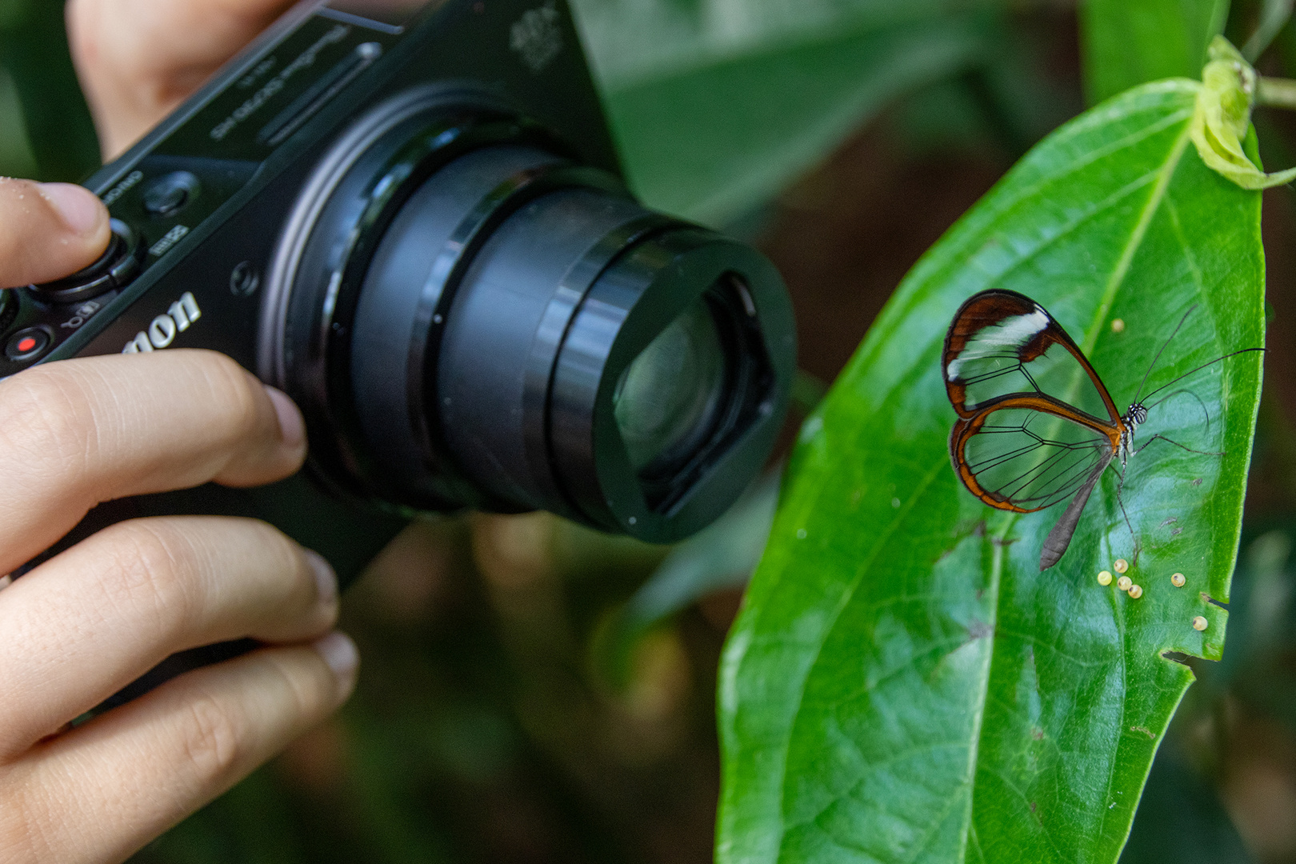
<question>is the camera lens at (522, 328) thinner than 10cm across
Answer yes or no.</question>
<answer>Yes.</answer>
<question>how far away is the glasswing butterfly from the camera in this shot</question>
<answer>Approx. 17.4cm.</answer>
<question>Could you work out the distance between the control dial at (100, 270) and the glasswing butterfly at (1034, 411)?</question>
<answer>Approx. 11.7cm.</answer>
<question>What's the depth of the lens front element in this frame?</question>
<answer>Approx. 21.0cm.</answer>
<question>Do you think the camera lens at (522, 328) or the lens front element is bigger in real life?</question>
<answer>The camera lens.</answer>
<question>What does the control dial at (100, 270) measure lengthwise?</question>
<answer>Approx. 1.4cm.</answer>
